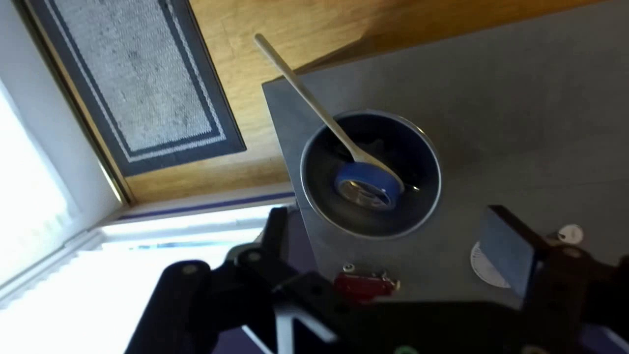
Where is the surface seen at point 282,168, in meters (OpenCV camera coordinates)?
(-0.148, -0.045, 1.556)

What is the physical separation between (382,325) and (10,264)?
1924 mm

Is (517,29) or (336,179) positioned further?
(336,179)

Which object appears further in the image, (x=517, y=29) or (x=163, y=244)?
(x=163, y=244)

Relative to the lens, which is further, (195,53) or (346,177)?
(195,53)

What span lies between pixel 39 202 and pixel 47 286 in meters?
0.372

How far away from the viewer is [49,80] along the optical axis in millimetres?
1710

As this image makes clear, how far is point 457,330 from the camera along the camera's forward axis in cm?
8.6

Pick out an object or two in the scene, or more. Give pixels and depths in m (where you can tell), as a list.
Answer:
- white disc [483,268]
- spoon [315,101]
- dark-red toy wagon [360,285]: 0.640 m
- silver bowl [378,223]: 0.538 m

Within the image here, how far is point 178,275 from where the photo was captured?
0.104 m

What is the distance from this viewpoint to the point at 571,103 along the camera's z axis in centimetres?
44.6

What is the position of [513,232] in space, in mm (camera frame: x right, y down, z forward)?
(73, 20, 133)

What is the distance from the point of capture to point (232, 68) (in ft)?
4.702

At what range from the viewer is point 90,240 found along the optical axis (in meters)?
1.783

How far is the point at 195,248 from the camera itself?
1514mm

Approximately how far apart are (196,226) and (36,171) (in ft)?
2.506

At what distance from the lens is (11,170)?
152.6 cm

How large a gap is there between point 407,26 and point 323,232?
824 mm
